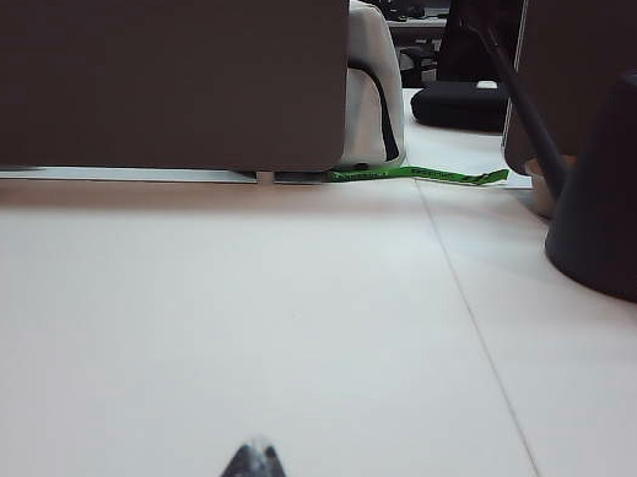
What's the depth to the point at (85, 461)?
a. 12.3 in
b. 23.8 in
a
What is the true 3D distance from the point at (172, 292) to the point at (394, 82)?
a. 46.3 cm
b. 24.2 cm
a
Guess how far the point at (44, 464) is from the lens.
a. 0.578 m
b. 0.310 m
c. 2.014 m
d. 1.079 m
b
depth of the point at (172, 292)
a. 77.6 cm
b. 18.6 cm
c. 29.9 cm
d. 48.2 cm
d
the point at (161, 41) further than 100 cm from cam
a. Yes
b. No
b
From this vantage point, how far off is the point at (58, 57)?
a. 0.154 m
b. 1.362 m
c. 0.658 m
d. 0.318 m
c
